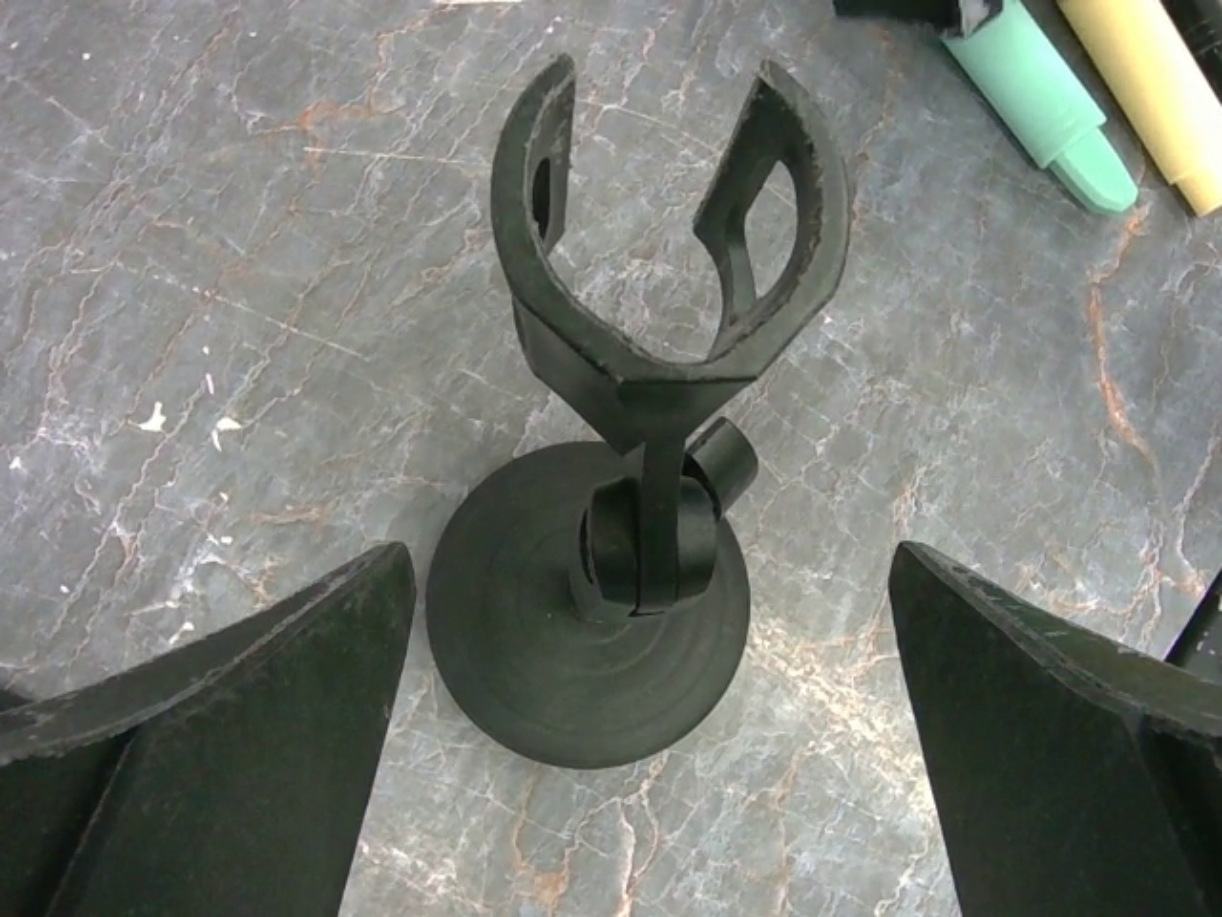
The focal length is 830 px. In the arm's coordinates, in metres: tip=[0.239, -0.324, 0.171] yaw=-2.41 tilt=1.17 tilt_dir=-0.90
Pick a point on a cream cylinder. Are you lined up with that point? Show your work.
Cream cylinder: at (1219, 180)
Where the gripper would land if lowered straight down: (651, 564)
Gap right in the image ≈ 0.272 m
Gap up in the image ≈ 0.194 m
Image right, in the arm's axes = (cos(yaw), sin(yaw)) = (cos(-2.41), sin(-2.41)) = (-0.744, -0.668)
Image up, in the arm's axes = (-sin(yaw), cos(yaw)) = (0.668, -0.744)
Move = gap right * image right + gap up * image up = 0.272 * (-0.744, -0.668) + 0.194 * (0.668, -0.744) = (-0.073, -0.326) m
New position = tip + move = (0.239, -0.324) + (-0.073, -0.326) = (0.166, -0.650) m
Length of the move = sqrt((-0.073)^2 + (-0.326)^2) = 0.334 m
Lined up (within 0.02 m)? 0.334 >= 0.02, so no
